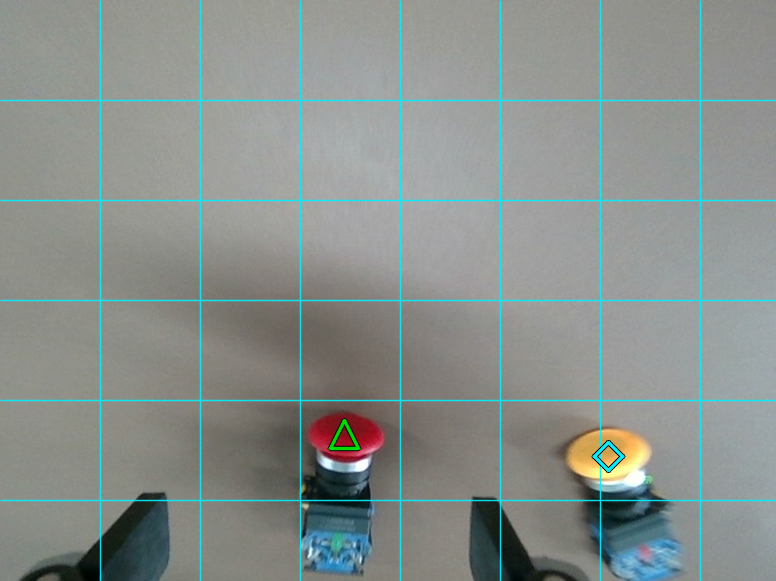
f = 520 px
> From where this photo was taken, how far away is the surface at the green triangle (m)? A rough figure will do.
~0.26 m
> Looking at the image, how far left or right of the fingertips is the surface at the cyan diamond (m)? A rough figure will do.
0.14 m right
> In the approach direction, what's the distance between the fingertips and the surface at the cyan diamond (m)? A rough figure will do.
~0.10 m
